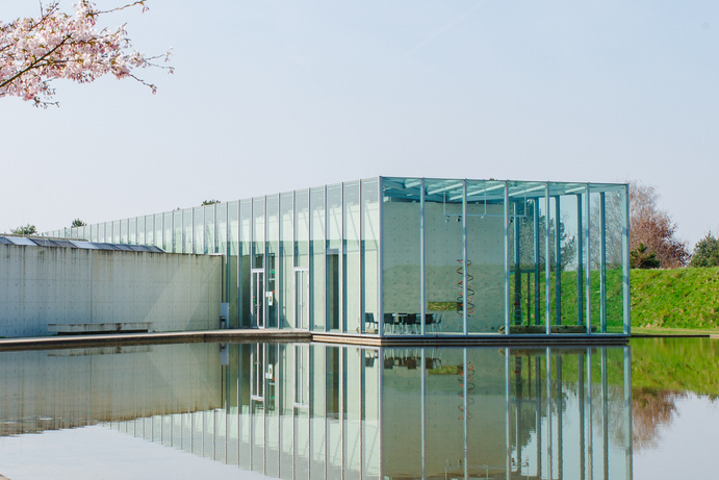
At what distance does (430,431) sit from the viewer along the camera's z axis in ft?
35.8

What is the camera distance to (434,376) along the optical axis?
17.9 metres

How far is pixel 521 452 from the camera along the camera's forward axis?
9764 mm

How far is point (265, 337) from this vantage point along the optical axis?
30.6 meters

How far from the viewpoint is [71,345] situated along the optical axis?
25827 millimetres

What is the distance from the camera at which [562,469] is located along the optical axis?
8.98 meters

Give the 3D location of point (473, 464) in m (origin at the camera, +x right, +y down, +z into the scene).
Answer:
(0.99, 2.00, 9.00)

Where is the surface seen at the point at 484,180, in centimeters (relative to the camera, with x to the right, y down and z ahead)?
(330, -158, 2814)

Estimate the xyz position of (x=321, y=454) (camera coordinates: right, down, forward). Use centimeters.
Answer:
(-38, 204, 941)

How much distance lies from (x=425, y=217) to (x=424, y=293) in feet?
7.27

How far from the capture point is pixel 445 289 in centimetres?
2912

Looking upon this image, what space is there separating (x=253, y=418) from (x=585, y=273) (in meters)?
20.0

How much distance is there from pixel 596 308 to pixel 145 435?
2348 centimetres

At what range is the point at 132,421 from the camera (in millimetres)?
11235

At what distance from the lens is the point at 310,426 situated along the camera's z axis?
37.2ft

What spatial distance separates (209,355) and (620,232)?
13.5m

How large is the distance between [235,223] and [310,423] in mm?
21978

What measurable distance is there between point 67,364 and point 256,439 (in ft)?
34.0
